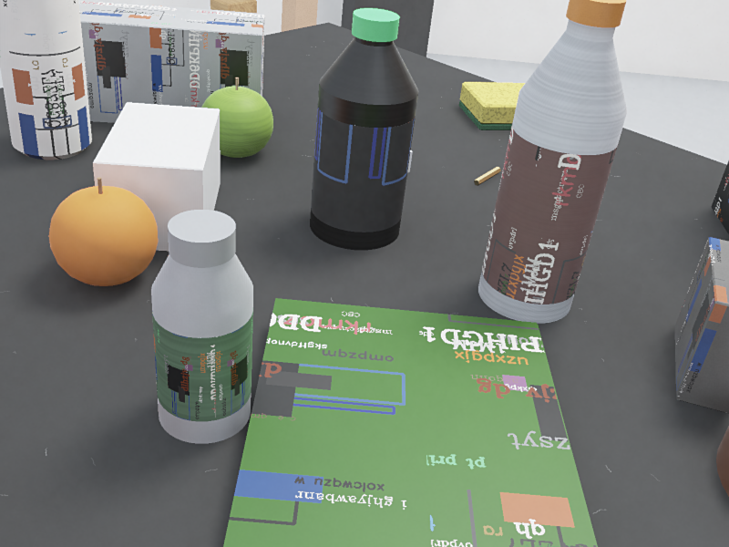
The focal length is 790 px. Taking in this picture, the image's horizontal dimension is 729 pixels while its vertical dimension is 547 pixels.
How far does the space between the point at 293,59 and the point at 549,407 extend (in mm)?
614

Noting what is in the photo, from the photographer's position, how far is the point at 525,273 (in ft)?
1.62

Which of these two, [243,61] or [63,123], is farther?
[243,61]

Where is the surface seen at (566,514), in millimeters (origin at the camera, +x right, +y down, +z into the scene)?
(91, 108, 357)

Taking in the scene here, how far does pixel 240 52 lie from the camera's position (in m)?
0.69

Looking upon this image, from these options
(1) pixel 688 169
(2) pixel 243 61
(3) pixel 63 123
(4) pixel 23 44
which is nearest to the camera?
(4) pixel 23 44

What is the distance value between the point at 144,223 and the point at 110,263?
32mm

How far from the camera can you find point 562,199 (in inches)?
18.29

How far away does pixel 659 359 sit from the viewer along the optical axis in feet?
1.62

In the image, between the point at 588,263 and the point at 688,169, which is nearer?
the point at 588,263

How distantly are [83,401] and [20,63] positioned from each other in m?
0.31

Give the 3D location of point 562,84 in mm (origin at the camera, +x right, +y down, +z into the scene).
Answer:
(110, -105, 439)

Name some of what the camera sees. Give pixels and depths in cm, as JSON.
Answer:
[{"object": "box", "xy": [163, 159], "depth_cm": 51.6}, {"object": "bottle", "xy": [364, 138], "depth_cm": 52.2}]

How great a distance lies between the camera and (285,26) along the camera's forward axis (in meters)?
2.54

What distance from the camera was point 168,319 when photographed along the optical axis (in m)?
0.36

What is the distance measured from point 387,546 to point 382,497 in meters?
0.03

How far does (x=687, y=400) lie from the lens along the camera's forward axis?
0.46m

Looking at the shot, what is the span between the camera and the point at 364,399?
1.340 feet
